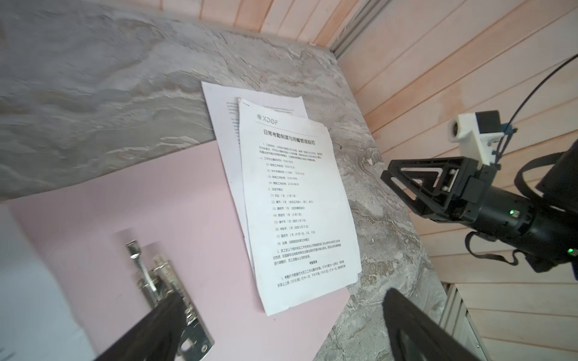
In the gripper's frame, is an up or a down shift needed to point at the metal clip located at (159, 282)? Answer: down
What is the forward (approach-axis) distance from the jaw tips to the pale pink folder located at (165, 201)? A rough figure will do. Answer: 14 centimetres
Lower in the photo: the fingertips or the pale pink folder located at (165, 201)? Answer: the fingertips
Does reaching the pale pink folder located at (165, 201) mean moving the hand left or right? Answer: left
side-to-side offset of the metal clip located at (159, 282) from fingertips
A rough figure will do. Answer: 12 centimetres to the left
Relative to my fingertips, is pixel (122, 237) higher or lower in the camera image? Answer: higher
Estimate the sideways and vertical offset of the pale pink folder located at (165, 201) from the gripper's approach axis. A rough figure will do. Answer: 13 centimetres to the left, 3 centimetres down
